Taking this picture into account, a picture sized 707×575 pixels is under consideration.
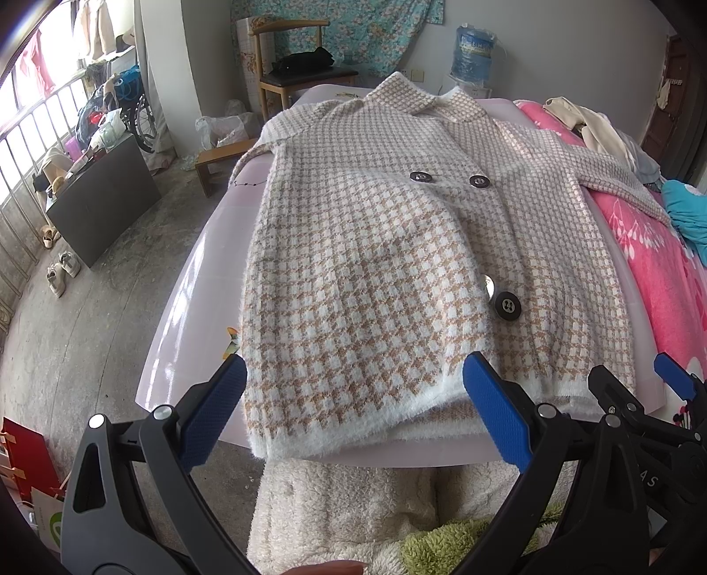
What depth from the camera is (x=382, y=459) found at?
0.153 m

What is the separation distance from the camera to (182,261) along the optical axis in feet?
2.809

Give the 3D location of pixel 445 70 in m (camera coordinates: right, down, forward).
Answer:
(0.659, -1.519, 1.409)

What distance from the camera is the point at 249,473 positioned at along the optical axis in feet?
1.686

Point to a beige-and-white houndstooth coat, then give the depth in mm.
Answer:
(397,265), 212 mm

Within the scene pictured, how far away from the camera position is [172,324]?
205mm

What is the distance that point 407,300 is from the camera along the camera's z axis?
19.7 centimetres

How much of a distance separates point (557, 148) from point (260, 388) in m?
0.577

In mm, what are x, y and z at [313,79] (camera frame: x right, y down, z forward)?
(-186, -951, 995)

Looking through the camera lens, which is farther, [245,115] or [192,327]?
[245,115]

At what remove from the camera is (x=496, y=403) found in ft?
0.251

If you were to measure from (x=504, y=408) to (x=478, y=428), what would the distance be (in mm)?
109

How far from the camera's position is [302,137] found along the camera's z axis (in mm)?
350

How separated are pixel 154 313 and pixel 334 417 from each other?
88.4cm

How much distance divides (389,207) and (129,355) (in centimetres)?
92.0

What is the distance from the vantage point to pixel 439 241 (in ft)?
0.693

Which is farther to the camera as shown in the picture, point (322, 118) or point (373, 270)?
point (322, 118)

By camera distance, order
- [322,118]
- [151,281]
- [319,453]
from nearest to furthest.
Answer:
[319,453]
[322,118]
[151,281]
